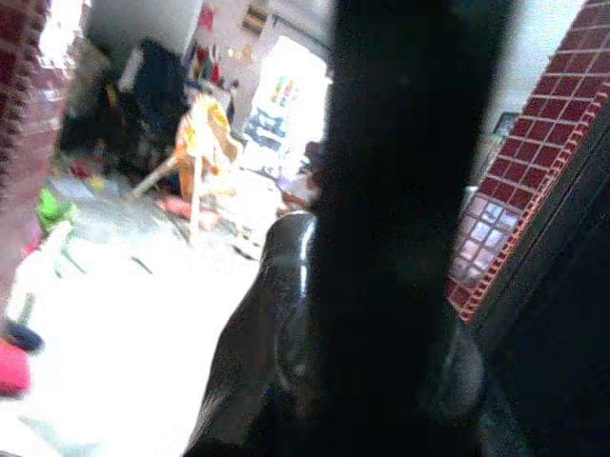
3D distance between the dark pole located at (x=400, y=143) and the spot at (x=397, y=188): 7 mm
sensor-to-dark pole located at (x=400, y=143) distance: 59 mm
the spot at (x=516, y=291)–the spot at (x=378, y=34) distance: 889 mm
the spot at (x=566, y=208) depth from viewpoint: 762 mm
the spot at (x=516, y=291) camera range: 815 mm
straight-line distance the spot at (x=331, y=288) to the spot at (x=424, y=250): 16 mm
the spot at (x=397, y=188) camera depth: 60 mm
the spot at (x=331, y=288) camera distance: 65 mm
